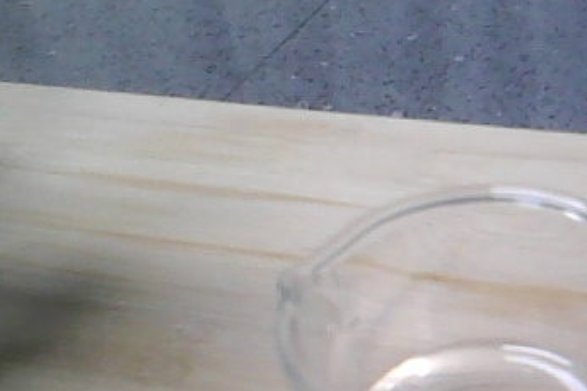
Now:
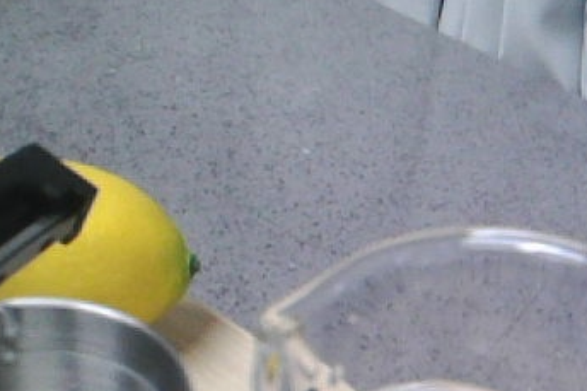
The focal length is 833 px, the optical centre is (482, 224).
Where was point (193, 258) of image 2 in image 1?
out of view
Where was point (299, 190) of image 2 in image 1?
[47, 5]
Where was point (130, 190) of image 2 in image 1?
out of view
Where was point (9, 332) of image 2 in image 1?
moved
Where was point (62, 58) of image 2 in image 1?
out of view
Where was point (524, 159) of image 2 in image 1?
out of view
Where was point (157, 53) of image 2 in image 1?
out of view
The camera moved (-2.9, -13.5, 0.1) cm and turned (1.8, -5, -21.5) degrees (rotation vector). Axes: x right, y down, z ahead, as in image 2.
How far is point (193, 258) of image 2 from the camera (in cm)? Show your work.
Same point in image 1: out of view, so can't triangulate
Depth by eye ≈ 27.5 cm
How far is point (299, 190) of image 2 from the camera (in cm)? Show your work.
Same point in image 1: (47, 5)
Lens distortion: small
Corrected for the turn = (47, 5) rotated by (-1.8, 5, 21.5) degrees = (237, -85)
Shift in y = -85 − 190 = -275 px
Pixels from centre = -85 − 224 = -309 px
Depth = (focal length × move down − pixels from centre × move ahead) / shift = (833 × (-13.5) − (-309) × 0.1) / (-275) = (-11245.5 − (-30.9)) / (-275) = -11214.6 / (-275) = 40.8 cm
